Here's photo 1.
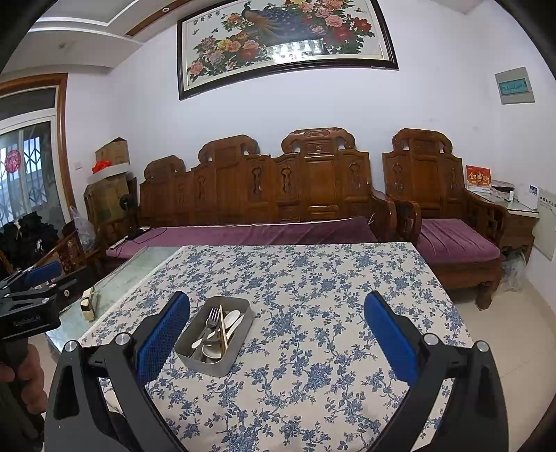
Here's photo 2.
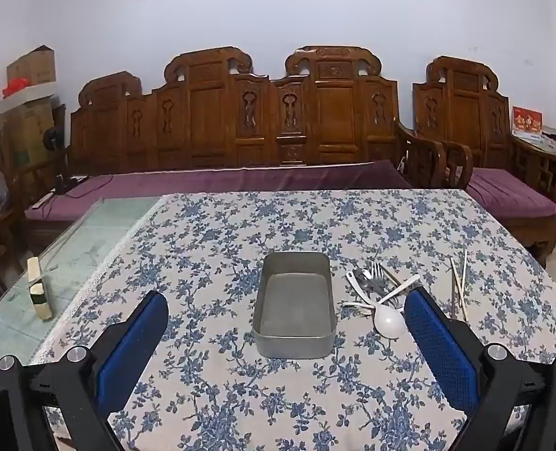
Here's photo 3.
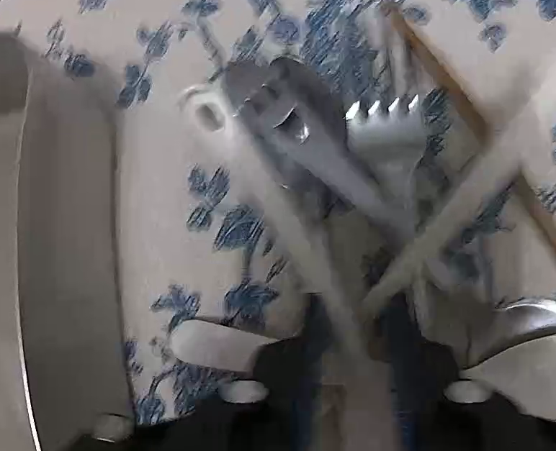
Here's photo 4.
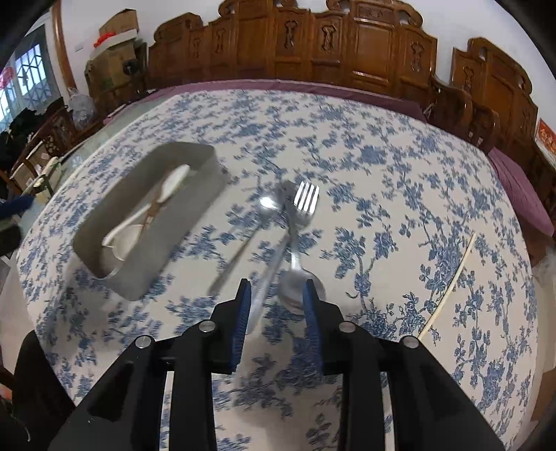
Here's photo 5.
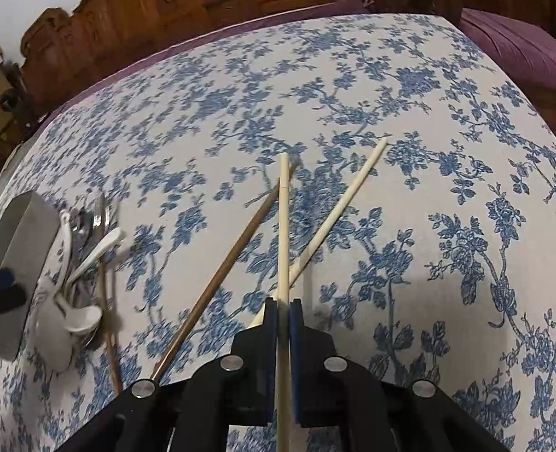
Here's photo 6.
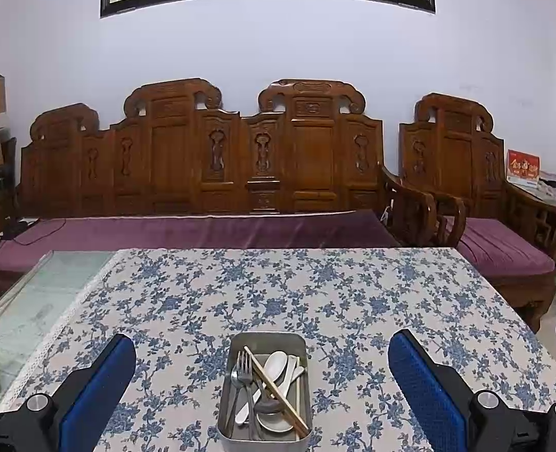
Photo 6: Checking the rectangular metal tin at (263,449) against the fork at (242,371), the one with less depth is the rectangular metal tin.
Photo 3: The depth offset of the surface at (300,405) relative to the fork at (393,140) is -2.0 in.
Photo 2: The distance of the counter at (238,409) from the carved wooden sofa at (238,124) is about 56.3 in.
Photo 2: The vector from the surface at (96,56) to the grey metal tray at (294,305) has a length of 78.2 in.
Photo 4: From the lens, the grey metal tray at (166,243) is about 8.2 in away.
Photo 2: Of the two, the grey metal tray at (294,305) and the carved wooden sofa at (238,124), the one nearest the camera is the grey metal tray.
